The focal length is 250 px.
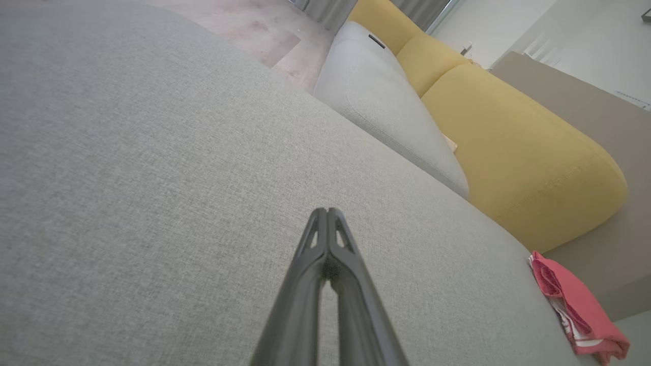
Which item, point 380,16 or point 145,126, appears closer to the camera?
point 145,126

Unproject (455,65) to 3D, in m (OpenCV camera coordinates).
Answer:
(0.808, -0.793, 1.507)

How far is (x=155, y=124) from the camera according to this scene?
0.644 ft

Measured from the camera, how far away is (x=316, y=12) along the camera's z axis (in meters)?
3.167

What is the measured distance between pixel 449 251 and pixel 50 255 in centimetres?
37.2

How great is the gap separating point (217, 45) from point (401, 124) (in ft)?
1.766

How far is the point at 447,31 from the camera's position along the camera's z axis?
2568 mm

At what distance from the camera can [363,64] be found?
3.236 feet

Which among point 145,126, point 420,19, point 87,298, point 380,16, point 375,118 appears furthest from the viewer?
point 420,19

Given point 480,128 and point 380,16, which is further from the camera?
point 380,16

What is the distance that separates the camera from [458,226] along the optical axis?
398 mm

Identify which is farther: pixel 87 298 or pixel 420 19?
pixel 420 19

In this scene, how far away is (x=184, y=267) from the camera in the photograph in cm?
14.9

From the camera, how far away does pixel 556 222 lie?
2.424 feet

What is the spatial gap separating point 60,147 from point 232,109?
0.145 metres

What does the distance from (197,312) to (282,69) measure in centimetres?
155.3

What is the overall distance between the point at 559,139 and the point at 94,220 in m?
1.038

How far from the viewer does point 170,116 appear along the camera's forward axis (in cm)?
21.0

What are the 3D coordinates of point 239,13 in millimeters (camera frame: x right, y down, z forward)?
(-589, -1239, 1669)

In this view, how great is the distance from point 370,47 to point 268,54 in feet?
1.976

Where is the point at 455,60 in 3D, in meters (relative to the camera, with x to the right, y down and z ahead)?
(0.822, -0.836, 1.532)

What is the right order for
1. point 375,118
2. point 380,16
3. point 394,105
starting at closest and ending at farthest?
point 375,118 → point 394,105 → point 380,16

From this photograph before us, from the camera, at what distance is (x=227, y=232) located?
176 mm
